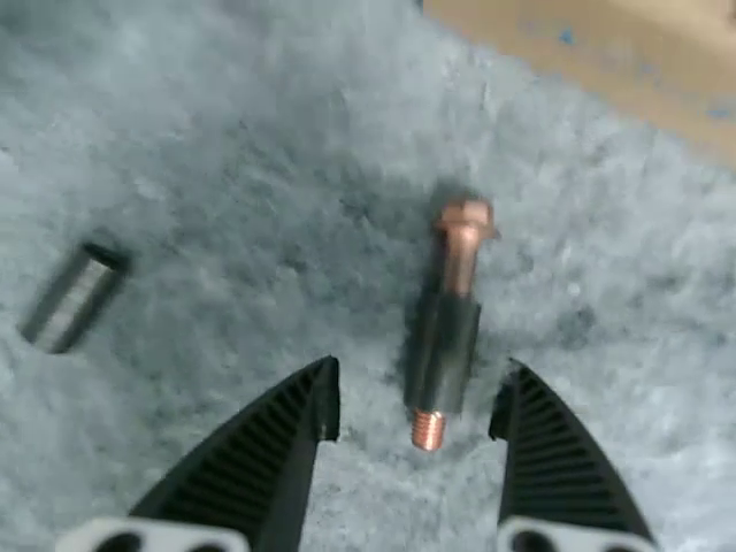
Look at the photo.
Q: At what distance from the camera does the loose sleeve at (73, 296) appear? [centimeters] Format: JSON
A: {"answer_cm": 16.6}
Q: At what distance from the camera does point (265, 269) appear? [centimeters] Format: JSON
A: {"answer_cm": 16.7}
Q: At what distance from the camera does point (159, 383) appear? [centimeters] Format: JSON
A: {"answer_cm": 16.9}
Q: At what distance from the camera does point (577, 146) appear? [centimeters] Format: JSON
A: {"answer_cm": 15.7}
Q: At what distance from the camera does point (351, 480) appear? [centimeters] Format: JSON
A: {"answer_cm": 15.9}
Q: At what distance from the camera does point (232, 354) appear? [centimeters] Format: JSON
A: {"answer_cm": 16.6}
